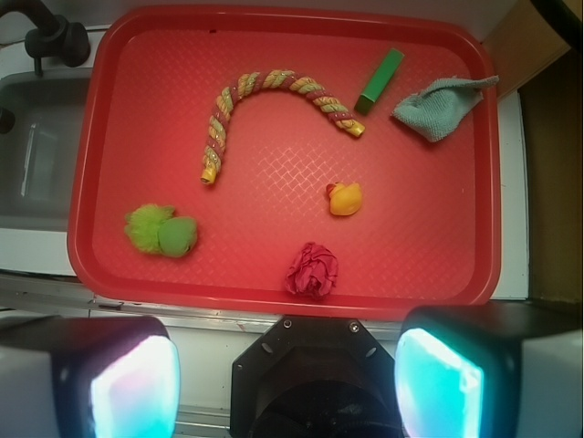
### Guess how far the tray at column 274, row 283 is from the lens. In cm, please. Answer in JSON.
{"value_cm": 28.2}

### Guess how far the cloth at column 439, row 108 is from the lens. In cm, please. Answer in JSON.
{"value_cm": 26.9}

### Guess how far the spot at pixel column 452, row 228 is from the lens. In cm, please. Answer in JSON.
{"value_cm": 28.5}

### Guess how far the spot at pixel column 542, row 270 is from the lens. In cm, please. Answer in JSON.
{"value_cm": 27.7}

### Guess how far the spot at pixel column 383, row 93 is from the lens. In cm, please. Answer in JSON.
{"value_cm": 30.0}

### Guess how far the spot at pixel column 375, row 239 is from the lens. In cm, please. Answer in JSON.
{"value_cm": 28.4}

